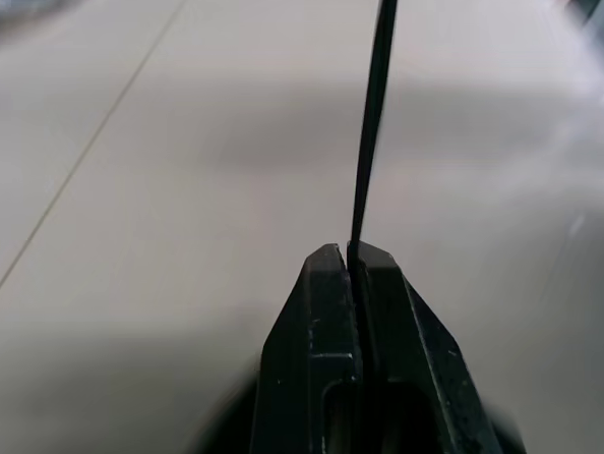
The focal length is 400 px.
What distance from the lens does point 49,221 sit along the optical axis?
209 millimetres

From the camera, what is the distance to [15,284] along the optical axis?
185 mm

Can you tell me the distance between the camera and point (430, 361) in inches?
2.38

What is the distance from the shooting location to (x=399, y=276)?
74 mm

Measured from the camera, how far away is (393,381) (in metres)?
0.057

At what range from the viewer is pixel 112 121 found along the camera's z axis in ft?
0.875

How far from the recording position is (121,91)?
0.292 metres
